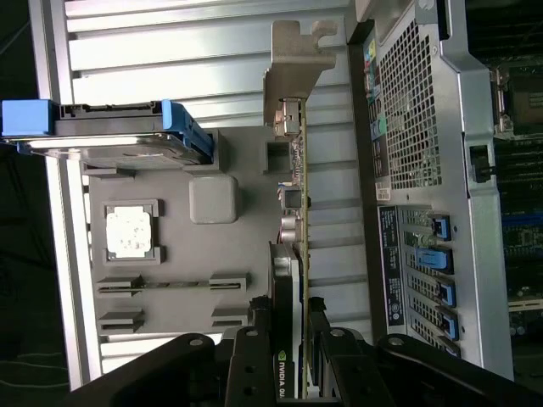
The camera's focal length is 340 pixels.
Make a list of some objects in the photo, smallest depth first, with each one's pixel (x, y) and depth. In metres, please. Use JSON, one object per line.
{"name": "gray square block", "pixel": [212, 199], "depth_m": 0.201}
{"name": "silver computer case", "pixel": [437, 153], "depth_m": 0.206}

